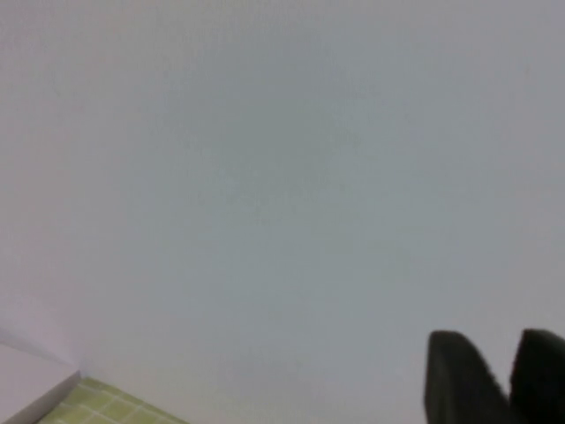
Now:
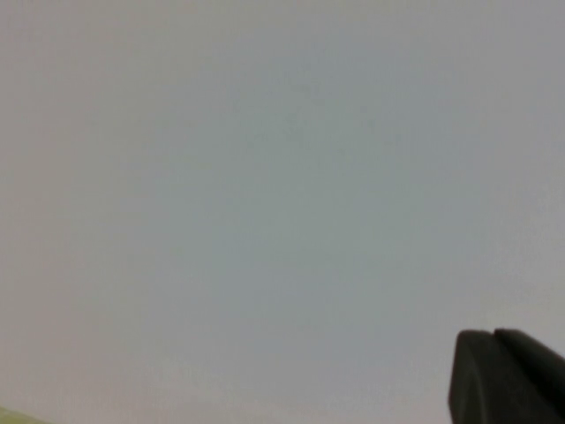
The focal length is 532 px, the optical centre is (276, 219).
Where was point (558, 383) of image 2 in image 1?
on the gripper
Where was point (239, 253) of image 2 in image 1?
hidden
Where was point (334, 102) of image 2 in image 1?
out of view
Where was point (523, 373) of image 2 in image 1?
on the gripper
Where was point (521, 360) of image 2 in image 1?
on the gripper
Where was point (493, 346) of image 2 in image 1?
on the gripper
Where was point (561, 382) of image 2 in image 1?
on the gripper
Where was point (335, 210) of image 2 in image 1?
out of view
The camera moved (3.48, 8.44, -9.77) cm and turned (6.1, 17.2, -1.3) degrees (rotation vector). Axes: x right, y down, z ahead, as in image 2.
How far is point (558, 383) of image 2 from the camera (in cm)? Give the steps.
Same point in image 1: it moves with the camera, so can't triangulate
Depth by eye ≈ 9.0 cm
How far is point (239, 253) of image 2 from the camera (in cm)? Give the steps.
Same point in image 1: hidden, so can't triangulate
Depth by eye ≈ 37.6 cm
